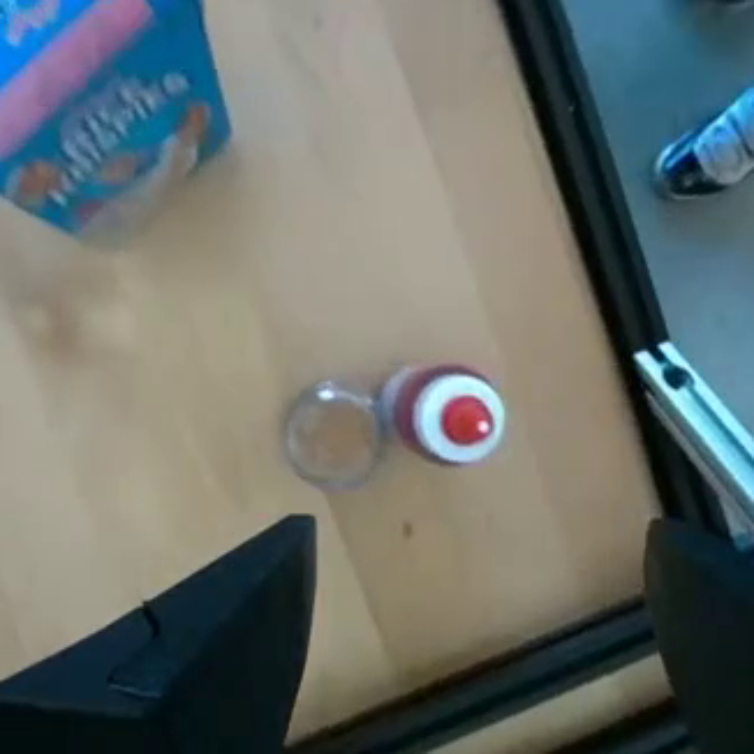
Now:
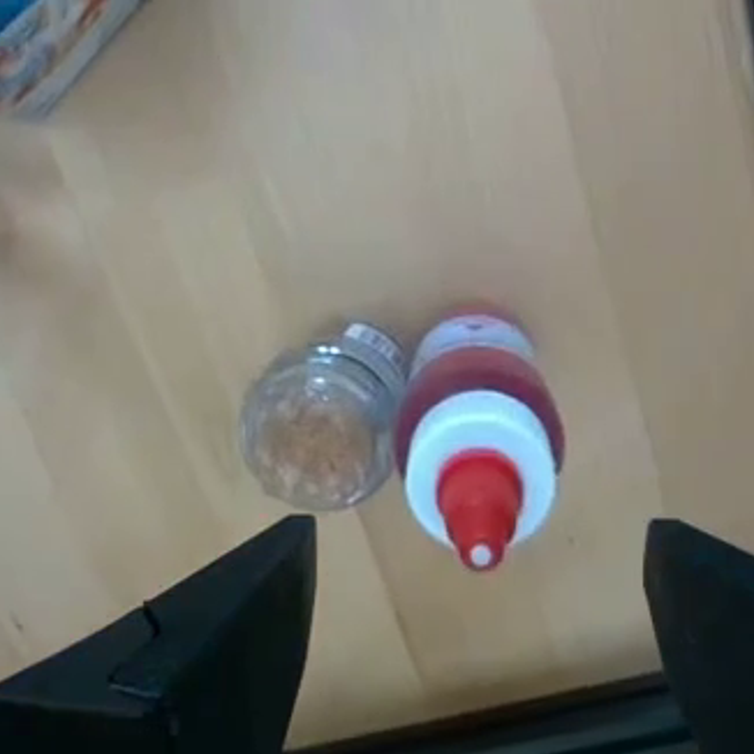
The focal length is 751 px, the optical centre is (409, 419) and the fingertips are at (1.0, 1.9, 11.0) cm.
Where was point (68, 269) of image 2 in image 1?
[119, 356]
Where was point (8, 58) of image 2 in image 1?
[126, 204]
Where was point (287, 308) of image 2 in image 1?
[286, 375]
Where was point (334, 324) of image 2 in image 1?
[320, 381]
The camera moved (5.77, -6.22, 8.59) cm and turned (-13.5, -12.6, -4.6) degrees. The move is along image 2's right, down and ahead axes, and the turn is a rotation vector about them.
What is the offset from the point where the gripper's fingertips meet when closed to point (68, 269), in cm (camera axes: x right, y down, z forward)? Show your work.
Same point in image 1: (119, 356)
Lens distortion: small
Without the rotation = (119, 356) rotated by (13.5, 12.6, 4.6) degrees = (300, 163)
Shift in x = 300 − 68 = 232 px
Pixels from centre = 300 − 409 = -109 px
Depth = (focal length × move right − pixels from centre × move ahead) / shift = (751 × 5.77 − (-109) × 8.59) / 232 = (4333.27 − (-936.31)) / 232 = 5269.58 / 232 = 22.7 cm
Right of the camera = (x − centre x) × depth / focal length = (68 − 409) × 22.7 / 751 = -10.3 cm
Down from the camera = (y − centre y) × depth / focal length = (269 − 419) × 22.7 / 751 = -4.5 cm
From the fingertips = (right, down, depth) − fingertips = (-10.3, -4.5, 22.7) − (1.0, 1.9, 11.0) = (-11.3, -6.4, 11.7) cm
Between the fingers? no
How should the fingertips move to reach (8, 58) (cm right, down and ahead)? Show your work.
Same point in image 1: (126, 204)
Lens distortion: small
Without the rotation = (126, 204) rotated by (13.5, 12.6, 4.6) degrees = (310, -4)
Shift in x = 310 − 8 = 302 px
Pixels from centre = 310 − 409 = -99 px
Depth = (focal length × move right − pixels from centre × move ahead) / shift = (751 × 5.77 − (-99) × 8.59) / 302 = (4333.27 − (-850.41)) / 302 = 5183.68 / 302 = 17.2 cm
Right of the camera ≈ -9.3 cm
Down from the camera ≈ -8.4 cm
From the fingertips = (right, down, depth) − fingertips = (-9.3, -8.4, 17.2) − (1.0, 1.9, 11.0) = (-10.3, -10.3, 6.2) cm
Between the fingers? no
